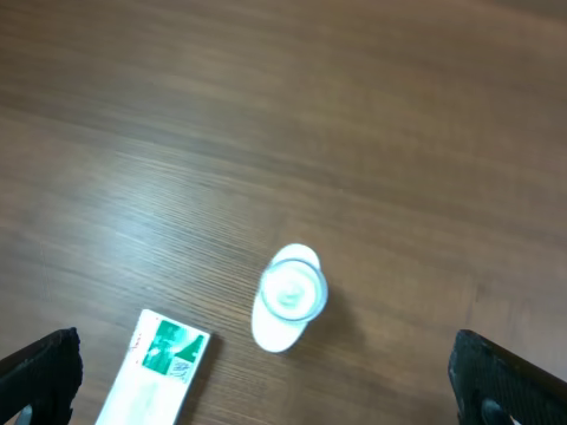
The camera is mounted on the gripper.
real distance the spot at x=546, y=354 to the spot at x=117, y=209 = 36 cm
the spot at x=370, y=386 camera depth = 29 cm
less depth (the spot at x=307, y=48 vs the spot at x=117, y=209) = the spot at x=117, y=209
measured depth of the spot at x=561, y=187 = 34 cm
camera depth of the spot at x=333, y=133 = 35 cm
measured distance the spot at x=561, y=187 to the spot at x=370, y=386 = 24 cm
sensor-to-spot at x=546, y=354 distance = 30 cm
